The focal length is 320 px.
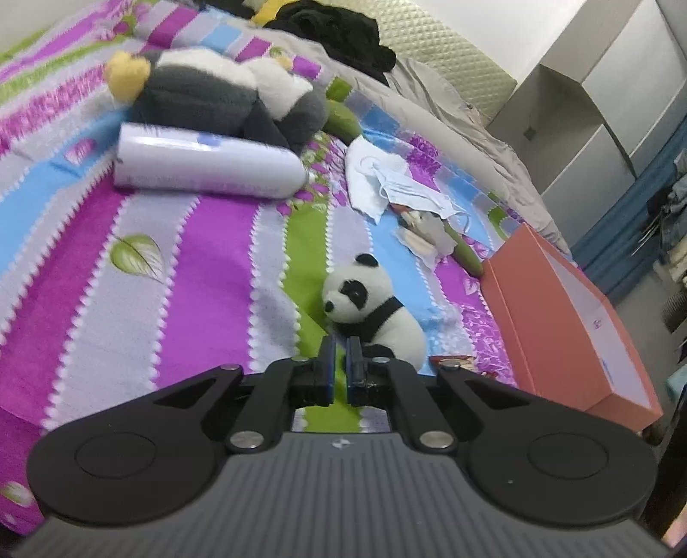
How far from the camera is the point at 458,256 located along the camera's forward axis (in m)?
0.487

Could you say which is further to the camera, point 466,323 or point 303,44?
point 303,44

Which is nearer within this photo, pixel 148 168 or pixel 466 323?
pixel 148 168

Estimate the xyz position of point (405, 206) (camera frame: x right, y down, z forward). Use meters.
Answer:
(0.093, -0.093, 0.463)

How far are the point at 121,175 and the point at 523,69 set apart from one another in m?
2.430

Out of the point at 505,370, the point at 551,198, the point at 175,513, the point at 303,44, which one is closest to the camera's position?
the point at 175,513

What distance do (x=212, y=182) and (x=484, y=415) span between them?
11.94 inches

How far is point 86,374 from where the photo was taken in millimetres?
136

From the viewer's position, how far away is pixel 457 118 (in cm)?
101.7

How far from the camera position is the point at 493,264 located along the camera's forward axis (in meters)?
0.477

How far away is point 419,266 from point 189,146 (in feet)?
1.027

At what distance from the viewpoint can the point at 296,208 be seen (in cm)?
37.8

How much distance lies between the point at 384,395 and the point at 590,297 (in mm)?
666

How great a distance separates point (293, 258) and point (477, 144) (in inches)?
38.82

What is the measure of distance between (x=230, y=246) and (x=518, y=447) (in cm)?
24.1

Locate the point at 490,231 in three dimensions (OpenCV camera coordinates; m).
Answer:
(0.331, -0.084, 0.664)

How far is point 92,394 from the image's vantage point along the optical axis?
0.131 m

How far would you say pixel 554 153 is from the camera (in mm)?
1779

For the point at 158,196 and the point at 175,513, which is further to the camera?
the point at 158,196

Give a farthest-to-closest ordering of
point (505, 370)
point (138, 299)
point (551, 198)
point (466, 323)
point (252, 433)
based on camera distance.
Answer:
point (551, 198) → point (466, 323) → point (505, 370) → point (138, 299) → point (252, 433)

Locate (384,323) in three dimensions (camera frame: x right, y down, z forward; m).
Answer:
(0.033, 0.042, 0.250)

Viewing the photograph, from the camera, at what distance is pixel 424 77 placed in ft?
3.332

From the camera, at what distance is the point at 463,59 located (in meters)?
1.593
